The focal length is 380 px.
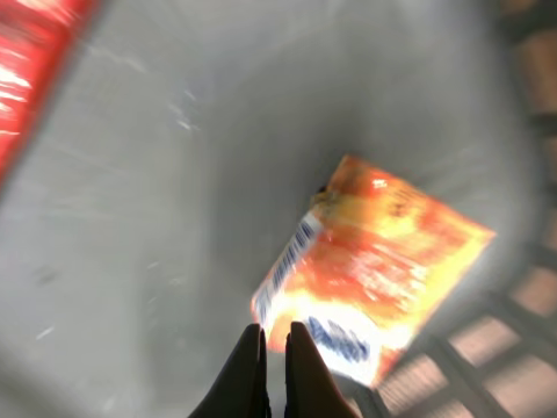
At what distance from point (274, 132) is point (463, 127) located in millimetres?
71

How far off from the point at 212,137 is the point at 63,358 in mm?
112

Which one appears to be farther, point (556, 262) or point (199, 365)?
point (199, 365)

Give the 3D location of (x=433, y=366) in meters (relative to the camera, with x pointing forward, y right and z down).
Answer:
(0.152, 0.063, 0.064)

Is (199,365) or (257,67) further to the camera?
(199,365)

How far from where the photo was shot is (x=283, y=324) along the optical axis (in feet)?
0.430

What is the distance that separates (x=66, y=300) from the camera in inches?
5.77

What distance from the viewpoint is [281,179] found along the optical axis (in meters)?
0.141

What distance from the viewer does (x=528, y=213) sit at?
0.149 metres

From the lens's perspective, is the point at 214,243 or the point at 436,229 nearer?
the point at 436,229

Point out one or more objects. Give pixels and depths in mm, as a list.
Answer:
- orange packet [382,279]: 125 mm

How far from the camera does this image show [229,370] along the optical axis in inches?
2.73

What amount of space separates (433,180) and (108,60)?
12.3 centimetres

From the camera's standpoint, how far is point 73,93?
0.121 m

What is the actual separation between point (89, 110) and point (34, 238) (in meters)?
0.053

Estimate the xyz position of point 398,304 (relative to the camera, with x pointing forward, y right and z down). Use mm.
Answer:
(129, 41, 33)

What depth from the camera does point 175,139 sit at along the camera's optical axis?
0.429 feet

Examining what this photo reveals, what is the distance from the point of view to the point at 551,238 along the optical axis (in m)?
0.143
